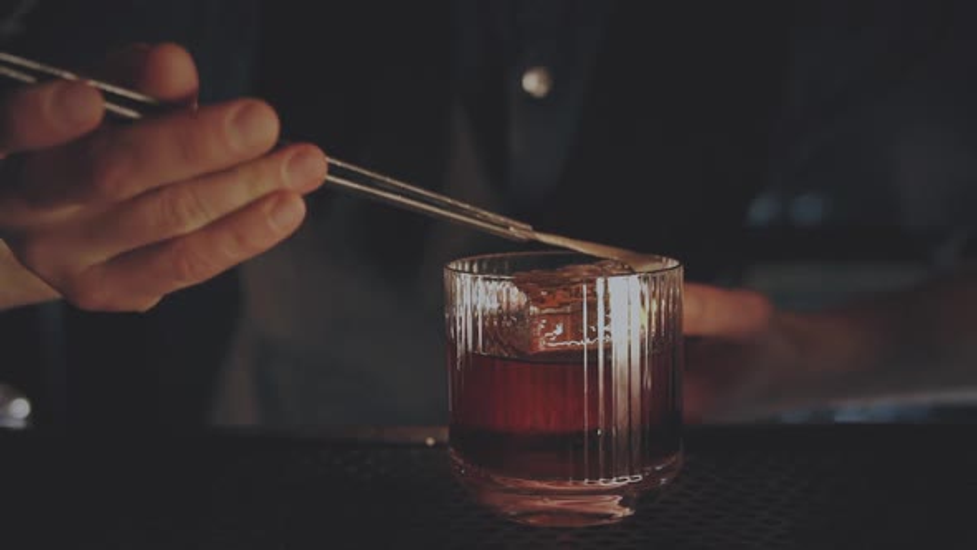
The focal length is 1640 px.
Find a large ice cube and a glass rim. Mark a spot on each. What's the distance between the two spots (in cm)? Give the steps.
Large ice cube: pixel (558, 308), depth: about 54.9 cm
Glass rim: pixel (530, 254), depth: about 59.9 cm
Difference across the image: about 2.1 cm
Depth difference = 59.9 - 54.9 = 5.0 cm
Straight-line distance = sqrt(difference across the image^2 + depth difference^2) = sqrt(2.1^2 + 5.0^2) = 5.4 cm
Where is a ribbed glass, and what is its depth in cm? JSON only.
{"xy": [563, 381], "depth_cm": 55.3}
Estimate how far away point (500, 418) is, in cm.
56.2
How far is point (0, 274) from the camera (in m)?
0.648
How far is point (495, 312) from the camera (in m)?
0.562
